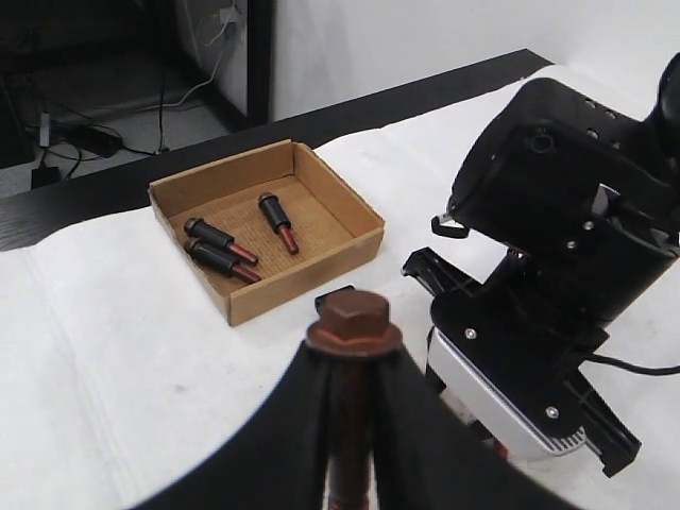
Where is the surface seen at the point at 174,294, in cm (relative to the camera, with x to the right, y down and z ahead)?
(-13.7, 5.2, 43.3)

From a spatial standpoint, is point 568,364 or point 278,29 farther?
point 278,29

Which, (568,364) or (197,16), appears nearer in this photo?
(568,364)

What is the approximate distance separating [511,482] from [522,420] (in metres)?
0.172

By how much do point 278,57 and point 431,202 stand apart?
3.320ft

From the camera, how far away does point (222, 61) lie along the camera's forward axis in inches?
65.67

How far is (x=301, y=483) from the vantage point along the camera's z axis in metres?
0.066

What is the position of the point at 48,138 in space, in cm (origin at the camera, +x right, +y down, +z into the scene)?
(-88.4, -28.3, 160.1)

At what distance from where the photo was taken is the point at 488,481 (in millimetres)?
66

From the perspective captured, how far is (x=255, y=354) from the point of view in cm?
40.1

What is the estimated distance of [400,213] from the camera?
21.14 inches

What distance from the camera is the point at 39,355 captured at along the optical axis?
38.2 centimetres

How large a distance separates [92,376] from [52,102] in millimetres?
1668

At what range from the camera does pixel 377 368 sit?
0.101 m

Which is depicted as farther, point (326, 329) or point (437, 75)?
point (437, 75)

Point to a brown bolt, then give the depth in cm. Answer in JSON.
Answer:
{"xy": [351, 324], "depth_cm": 10.1}

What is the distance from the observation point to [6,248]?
0.452 meters

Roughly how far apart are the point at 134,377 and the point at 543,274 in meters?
0.286
